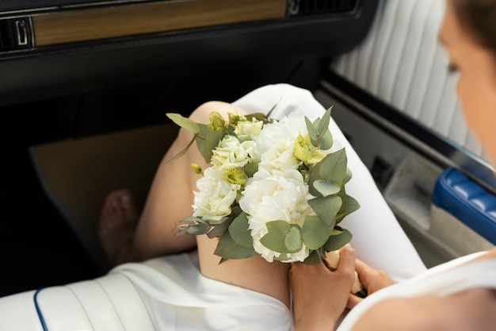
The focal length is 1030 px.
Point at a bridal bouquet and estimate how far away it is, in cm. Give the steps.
Location: (268, 186)
Endpoints: (167, 115), (351, 234)
Size in the image = sqrt((351 - 167)^2 + (234 - 115)^2) = 219 px
True size ≈ 29.8 cm
Depth = focal length * true size / size in the image = 1030 * 29.8 / 219 = 140.2 cm
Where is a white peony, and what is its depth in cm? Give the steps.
Location: (275, 206)
Endpoints: (271, 261), (276, 175)
Size in the image = sqrt((276 - 271)^2 + (261 - 175)^2) = 86 px
True size ≈ 11.5 cm
Depth = focal length * true size / size in the image = 1030 * 11.5 / 86 = 137.7 cm
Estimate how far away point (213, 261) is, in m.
1.525
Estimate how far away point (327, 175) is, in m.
1.375
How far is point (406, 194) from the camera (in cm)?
201.9
